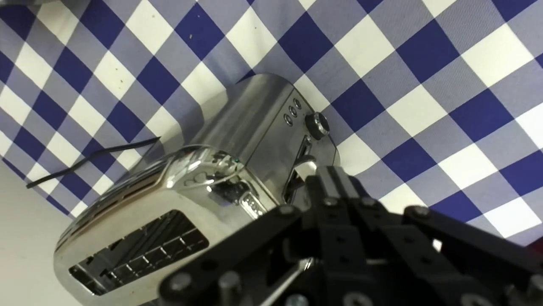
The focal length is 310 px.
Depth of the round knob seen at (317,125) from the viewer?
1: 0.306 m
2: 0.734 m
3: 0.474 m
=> 1: 0.306 m
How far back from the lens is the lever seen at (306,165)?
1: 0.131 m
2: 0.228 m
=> 2: 0.228 m
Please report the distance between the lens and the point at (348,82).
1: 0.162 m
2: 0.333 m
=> 2: 0.333 m
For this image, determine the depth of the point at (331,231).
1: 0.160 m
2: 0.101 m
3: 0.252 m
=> 2: 0.101 m
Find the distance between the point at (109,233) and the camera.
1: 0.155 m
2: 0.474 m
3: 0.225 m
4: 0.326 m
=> 3: 0.225 m
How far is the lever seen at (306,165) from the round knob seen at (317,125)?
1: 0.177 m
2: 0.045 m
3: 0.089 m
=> 3: 0.089 m
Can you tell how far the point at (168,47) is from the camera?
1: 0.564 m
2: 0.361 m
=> 2: 0.361 m
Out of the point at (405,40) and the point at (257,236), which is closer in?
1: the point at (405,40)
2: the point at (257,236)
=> 2: the point at (257,236)
